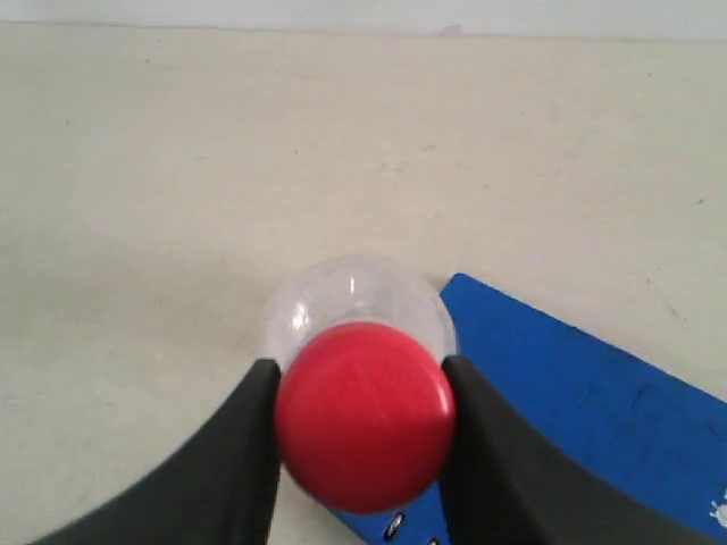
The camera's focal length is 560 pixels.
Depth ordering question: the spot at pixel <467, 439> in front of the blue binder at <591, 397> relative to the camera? yes
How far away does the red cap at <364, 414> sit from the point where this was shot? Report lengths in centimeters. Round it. 10
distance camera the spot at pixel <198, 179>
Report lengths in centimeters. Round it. 46
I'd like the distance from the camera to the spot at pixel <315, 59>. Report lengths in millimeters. 513
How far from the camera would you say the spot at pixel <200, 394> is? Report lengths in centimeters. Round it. 35
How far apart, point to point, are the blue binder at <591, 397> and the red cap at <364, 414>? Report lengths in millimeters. 229
